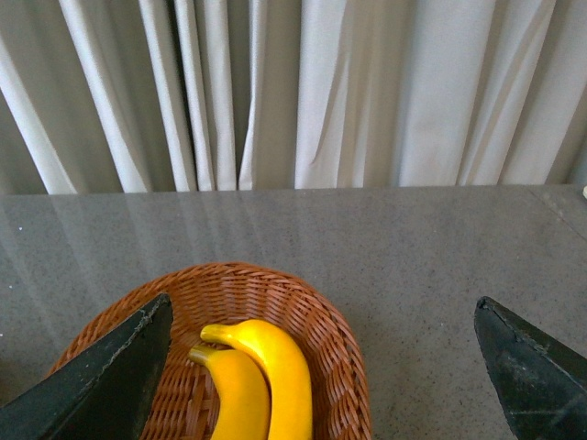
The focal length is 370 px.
which nearer the surface at (150, 158) vs the basket @ (303, 303):
the basket @ (303, 303)
far object the surface at (310, 221) vs the surface at (21, 293):
the surface at (310, 221)
the surface at (357, 167) distance to camera:
63.6 cm
the surface at (334, 102) depth from viewpoint:
54.8 cm
the surface at (287, 79) distance to camera:
56.3 cm
depth to the surface at (399, 312):
41.2 cm
